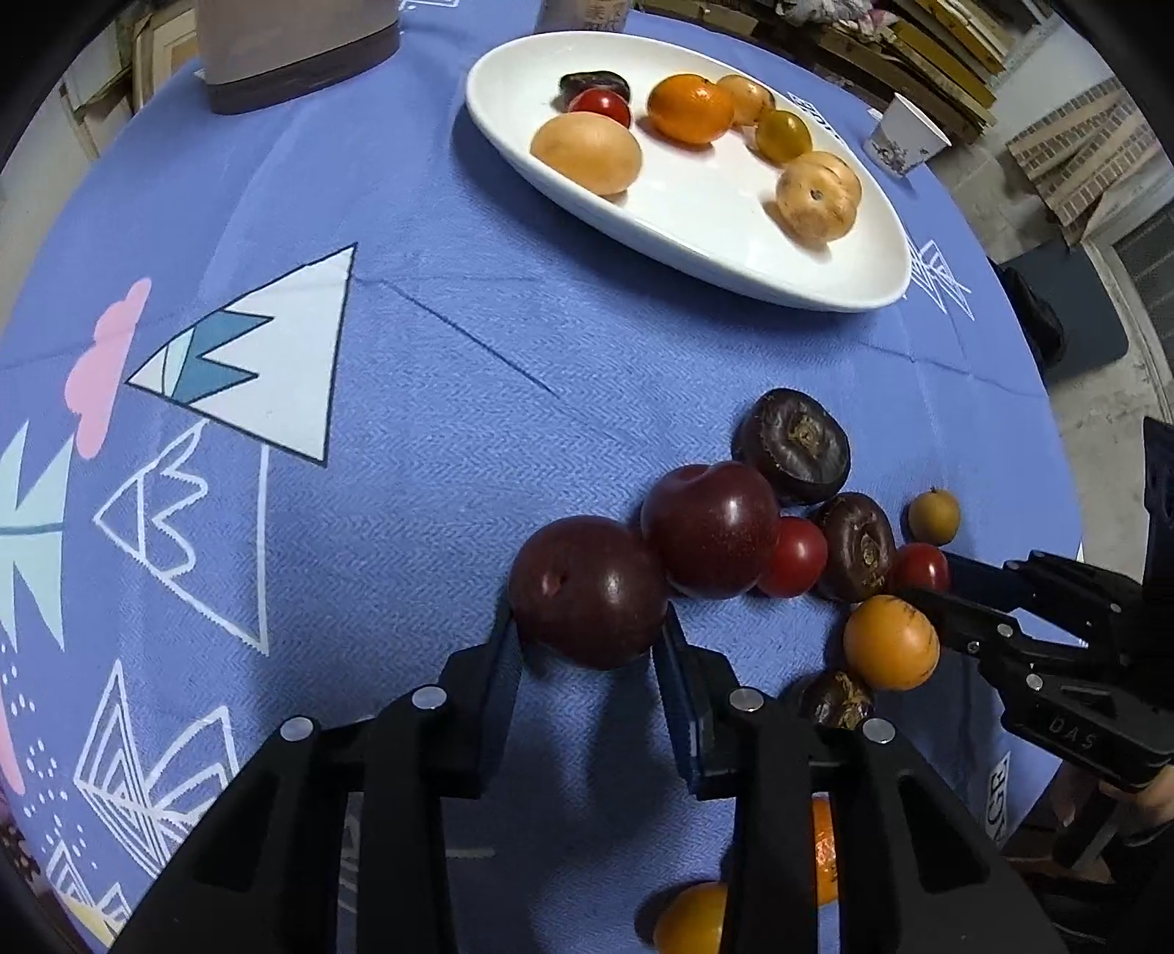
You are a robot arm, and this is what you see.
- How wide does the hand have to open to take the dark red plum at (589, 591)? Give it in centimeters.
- 4 centimeters
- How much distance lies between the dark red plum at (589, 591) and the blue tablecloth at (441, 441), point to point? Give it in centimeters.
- 7 centimeters
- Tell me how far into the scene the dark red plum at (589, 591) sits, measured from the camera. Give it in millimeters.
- 97 millimeters
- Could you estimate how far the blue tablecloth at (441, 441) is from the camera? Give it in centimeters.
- 13 centimeters
